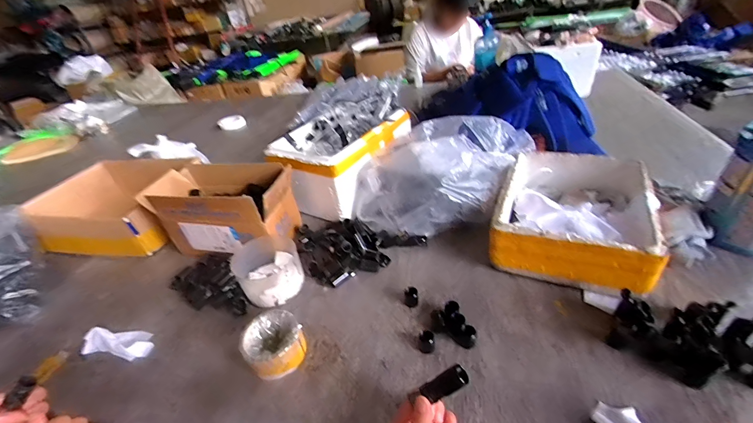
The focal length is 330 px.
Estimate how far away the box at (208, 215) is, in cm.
71.8
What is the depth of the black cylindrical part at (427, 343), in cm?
48.8
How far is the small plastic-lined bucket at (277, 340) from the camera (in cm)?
50.8
